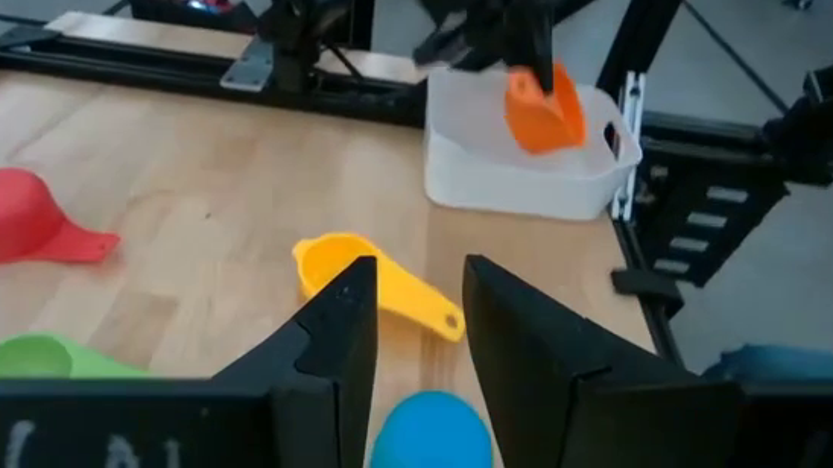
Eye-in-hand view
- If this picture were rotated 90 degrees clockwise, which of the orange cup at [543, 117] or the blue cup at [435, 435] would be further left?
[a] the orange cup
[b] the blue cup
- [b] the blue cup
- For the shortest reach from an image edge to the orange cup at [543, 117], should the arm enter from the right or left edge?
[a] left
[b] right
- [b] right
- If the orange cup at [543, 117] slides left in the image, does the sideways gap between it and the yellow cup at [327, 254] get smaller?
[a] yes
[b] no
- [a] yes
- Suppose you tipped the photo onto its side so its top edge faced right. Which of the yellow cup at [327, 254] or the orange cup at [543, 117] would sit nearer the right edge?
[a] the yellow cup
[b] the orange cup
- [b] the orange cup
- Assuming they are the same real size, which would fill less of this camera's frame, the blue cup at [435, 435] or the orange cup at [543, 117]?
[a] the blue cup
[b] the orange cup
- [b] the orange cup
